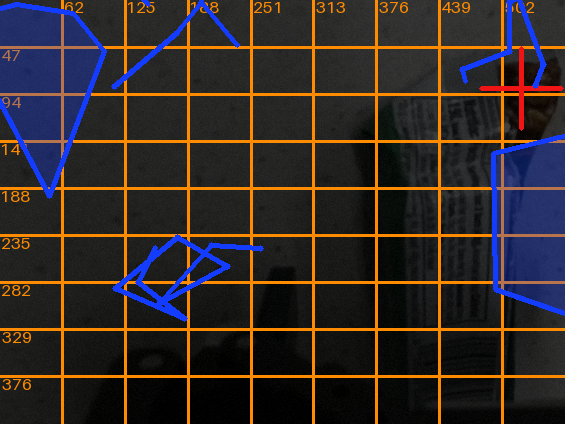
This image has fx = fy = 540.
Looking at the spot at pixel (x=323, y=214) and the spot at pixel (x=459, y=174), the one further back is the spot at pixel (x=323, y=214).
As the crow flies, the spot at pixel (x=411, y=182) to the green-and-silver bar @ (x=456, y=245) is 23 mm.
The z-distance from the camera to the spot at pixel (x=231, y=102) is 151 mm.
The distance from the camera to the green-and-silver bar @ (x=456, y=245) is 145 mm.
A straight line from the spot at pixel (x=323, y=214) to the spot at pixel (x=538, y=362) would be 104 mm long.
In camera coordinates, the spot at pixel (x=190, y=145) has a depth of 155 mm.
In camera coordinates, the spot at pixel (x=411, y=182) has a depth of 140 mm.
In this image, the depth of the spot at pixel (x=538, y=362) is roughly 193 mm.
